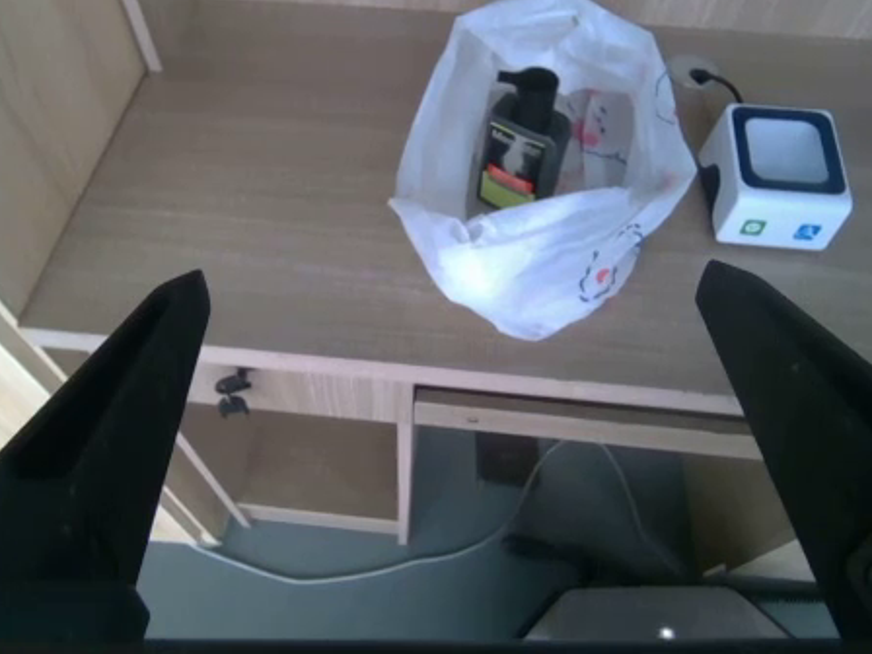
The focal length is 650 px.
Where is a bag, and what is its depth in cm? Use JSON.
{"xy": [547, 244], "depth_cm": 43.6}
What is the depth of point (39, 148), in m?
0.521
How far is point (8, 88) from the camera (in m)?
0.477
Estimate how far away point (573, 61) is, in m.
0.587
